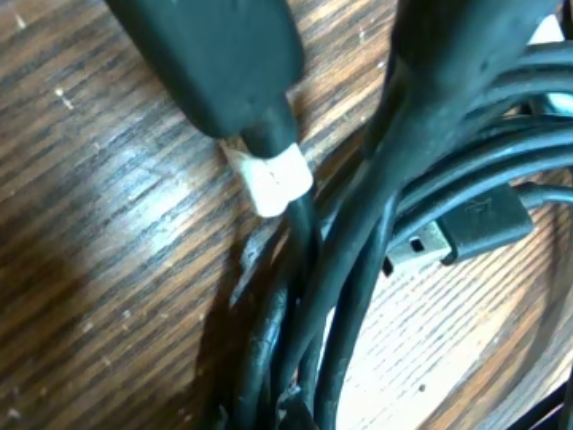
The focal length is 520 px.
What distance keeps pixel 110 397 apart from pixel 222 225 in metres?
0.034

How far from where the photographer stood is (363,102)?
0.299ft

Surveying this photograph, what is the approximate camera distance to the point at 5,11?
6.1 centimetres

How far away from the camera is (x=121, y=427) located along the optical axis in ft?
0.281

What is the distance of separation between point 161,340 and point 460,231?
57 mm

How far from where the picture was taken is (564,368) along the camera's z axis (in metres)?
0.156

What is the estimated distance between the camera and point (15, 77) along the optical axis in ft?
0.208

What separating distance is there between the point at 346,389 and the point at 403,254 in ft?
0.117

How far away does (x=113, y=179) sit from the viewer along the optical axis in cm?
7.3

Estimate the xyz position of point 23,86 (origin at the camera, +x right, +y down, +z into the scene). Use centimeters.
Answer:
(-3.3, -1.6, 6.4)

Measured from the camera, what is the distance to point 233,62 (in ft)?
0.152

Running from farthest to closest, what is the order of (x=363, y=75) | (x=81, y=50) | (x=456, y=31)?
(x=363, y=75) > (x=81, y=50) > (x=456, y=31)

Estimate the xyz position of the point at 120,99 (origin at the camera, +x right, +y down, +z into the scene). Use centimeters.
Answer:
(-2.3, -1.6, 7.1)

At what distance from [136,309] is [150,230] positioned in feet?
0.044

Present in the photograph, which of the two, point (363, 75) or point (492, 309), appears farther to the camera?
point (492, 309)

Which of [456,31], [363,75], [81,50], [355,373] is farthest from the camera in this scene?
[355,373]

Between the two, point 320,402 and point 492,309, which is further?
point 492,309

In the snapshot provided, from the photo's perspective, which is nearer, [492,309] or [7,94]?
[7,94]

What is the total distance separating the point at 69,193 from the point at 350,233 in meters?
0.041

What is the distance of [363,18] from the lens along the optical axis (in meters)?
0.086

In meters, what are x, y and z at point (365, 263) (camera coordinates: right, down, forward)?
(0.013, 0.008, 0.084)

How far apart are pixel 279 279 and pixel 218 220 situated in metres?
0.014

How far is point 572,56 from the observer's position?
0.091 m
